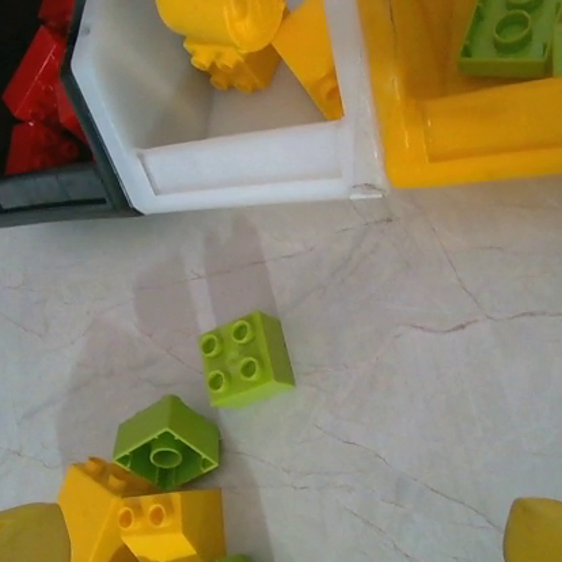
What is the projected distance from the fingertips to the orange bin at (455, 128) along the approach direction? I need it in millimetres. 111 mm
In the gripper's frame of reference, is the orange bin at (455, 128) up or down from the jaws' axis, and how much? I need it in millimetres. Up: 55 mm
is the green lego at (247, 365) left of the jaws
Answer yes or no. Yes
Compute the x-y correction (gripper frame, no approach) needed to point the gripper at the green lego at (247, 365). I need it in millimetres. Left: 13 mm / down: 36 mm
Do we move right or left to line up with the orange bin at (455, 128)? Right
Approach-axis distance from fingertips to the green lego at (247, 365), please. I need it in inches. 4.6 in
